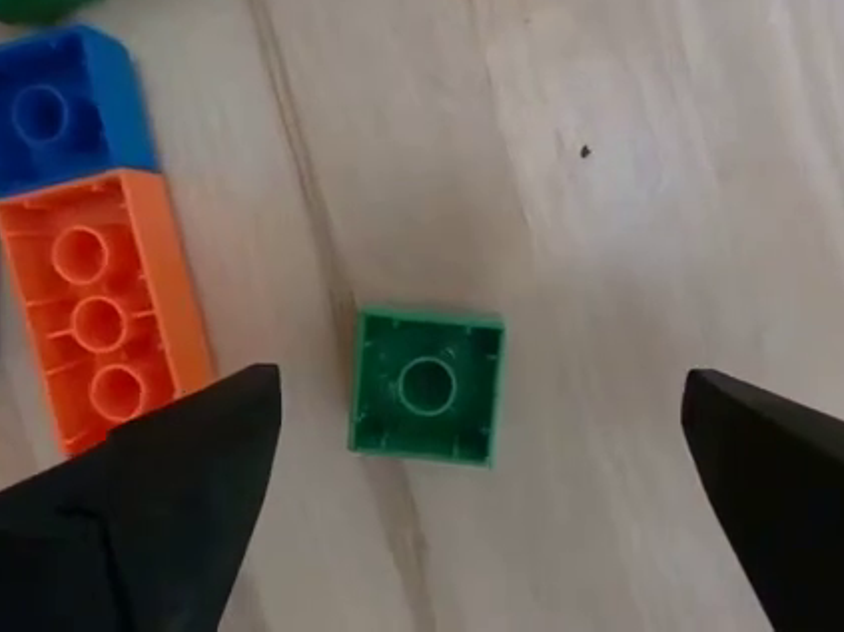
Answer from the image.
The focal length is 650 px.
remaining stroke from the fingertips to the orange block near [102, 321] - 3.8 centimetres.
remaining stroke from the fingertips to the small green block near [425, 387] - 3.1 centimetres.
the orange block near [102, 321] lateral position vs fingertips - Left by 8.5 centimetres.
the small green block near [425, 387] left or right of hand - Left.
